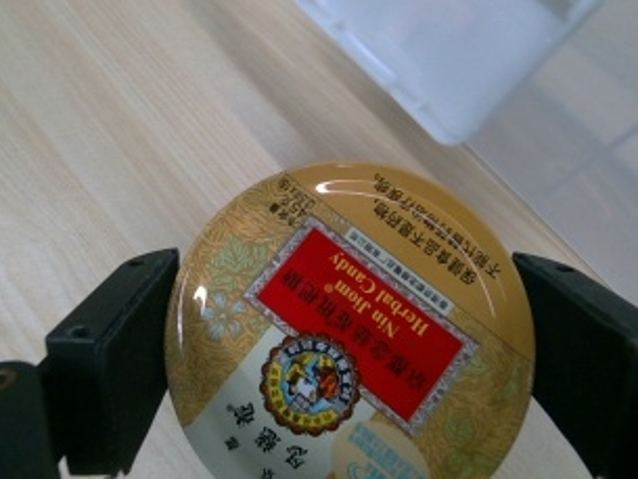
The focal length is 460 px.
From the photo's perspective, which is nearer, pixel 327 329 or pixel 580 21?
pixel 327 329

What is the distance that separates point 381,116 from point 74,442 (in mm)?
154

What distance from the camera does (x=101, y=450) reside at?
65 millimetres

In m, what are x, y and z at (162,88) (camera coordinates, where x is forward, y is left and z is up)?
(0.178, 0.063, 0.060)

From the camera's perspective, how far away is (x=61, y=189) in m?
0.164

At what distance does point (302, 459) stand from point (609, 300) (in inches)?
2.27

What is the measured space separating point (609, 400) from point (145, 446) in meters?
0.130

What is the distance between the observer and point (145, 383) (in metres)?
0.075

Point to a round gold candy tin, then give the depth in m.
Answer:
(352, 331), 0.079 m

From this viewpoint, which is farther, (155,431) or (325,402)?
(155,431)

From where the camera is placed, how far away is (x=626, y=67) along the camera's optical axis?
196 mm

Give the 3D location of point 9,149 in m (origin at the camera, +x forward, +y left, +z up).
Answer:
(0.167, 0.118, 0.034)

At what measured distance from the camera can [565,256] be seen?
0.171m

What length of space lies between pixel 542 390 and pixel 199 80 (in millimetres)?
159

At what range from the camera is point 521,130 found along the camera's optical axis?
0.184 meters

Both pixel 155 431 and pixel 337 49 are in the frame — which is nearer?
pixel 155 431

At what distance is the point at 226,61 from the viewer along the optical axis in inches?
7.23

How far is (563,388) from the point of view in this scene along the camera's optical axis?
8.0 cm
